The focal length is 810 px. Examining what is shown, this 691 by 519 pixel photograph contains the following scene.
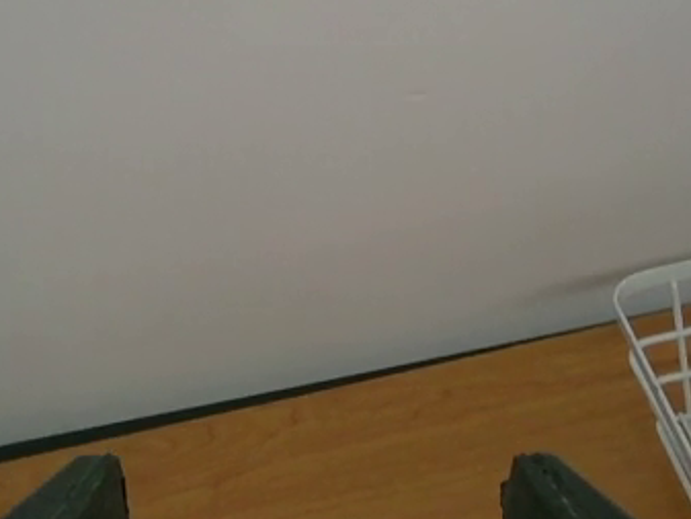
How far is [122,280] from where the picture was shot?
0.530 meters

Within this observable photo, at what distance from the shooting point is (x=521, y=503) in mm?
94

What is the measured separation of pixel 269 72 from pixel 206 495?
0.882ft

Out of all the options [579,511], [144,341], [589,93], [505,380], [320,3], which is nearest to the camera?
[579,511]

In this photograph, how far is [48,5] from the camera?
412 millimetres

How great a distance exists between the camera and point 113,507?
0.312 feet

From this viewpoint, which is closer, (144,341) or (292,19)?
(292,19)

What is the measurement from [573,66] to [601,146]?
0.189 ft

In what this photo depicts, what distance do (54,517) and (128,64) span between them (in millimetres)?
394

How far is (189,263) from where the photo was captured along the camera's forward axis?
523 mm

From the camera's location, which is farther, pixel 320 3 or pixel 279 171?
pixel 279 171

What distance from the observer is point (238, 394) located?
1.968ft

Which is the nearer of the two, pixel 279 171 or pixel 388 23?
pixel 388 23

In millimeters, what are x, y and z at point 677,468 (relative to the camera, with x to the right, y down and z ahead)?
(178, 112, 447)

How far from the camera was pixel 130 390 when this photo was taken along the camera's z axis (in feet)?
1.947

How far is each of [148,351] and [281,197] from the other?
0.164m

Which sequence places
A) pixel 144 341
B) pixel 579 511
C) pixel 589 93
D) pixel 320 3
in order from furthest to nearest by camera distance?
pixel 144 341, pixel 589 93, pixel 320 3, pixel 579 511

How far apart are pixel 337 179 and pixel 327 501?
0.193 meters

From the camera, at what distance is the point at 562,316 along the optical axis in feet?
1.847

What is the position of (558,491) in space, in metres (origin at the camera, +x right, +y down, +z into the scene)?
(0.021, 0.023, 0.083)

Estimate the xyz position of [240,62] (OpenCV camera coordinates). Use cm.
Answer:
(-5.8, -10.9, 43.7)

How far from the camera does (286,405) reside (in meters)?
0.560

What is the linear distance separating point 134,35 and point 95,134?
0.068 meters
